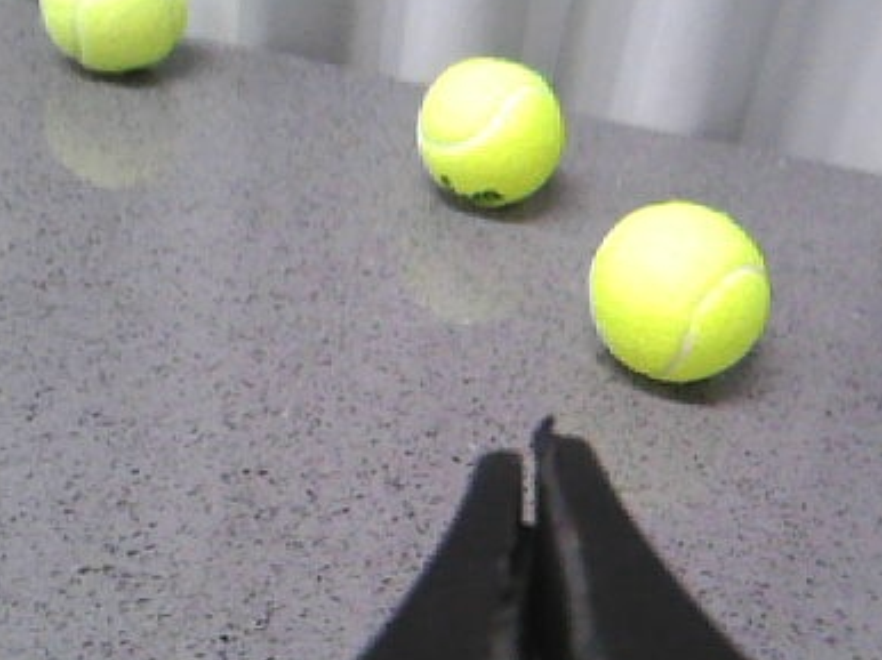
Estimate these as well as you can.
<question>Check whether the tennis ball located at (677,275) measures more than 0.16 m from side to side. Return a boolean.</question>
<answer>false</answer>
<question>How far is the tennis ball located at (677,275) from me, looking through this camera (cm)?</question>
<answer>39.8 cm or so.</answer>
